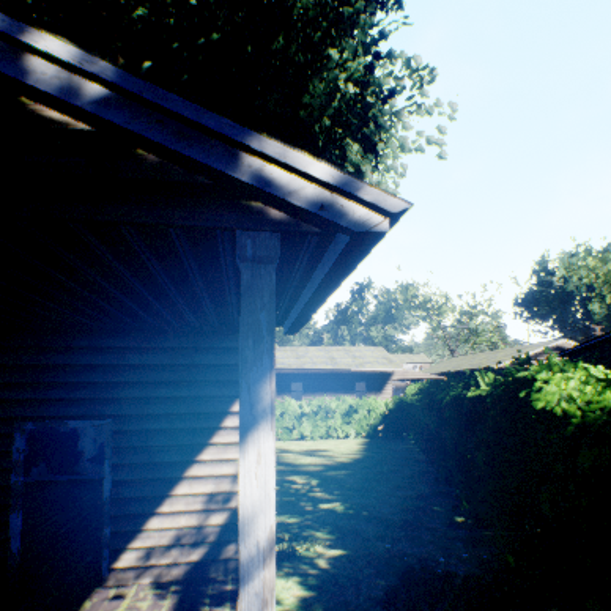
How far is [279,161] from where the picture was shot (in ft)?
7.71

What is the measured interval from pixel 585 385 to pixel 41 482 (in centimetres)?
1654

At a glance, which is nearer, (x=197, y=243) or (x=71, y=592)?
(x=197, y=243)

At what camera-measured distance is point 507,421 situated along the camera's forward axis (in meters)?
6.39

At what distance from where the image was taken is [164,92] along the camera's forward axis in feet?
7.64

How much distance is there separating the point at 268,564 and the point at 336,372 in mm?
37023

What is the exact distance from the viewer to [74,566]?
7.87m

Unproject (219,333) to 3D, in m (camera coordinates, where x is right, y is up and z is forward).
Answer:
(-1.24, -0.43, 7.59)

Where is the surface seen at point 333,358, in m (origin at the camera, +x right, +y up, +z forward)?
(2.35, -4.40, 40.92)

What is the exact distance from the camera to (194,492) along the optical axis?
24.0 feet

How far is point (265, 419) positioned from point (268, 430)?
2.4 inches

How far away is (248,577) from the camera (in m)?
2.58

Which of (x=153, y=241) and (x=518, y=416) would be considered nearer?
(x=153, y=241)

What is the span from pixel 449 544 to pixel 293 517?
369cm

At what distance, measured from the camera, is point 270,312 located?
2.83m

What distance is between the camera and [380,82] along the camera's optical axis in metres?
12.6

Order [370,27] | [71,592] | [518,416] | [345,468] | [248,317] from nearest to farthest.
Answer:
[248,317] → [518,416] → [71,592] → [370,27] → [345,468]

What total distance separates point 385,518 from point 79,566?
573 centimetres

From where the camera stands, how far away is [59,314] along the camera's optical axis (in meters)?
5.81

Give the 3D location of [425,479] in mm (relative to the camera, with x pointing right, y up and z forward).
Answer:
(3699, -5348, 14764)

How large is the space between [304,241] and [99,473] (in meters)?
16.0

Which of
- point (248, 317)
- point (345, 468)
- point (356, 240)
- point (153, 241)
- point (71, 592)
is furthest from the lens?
point (345, 468)

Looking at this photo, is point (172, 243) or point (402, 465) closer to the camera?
point (172, 243)
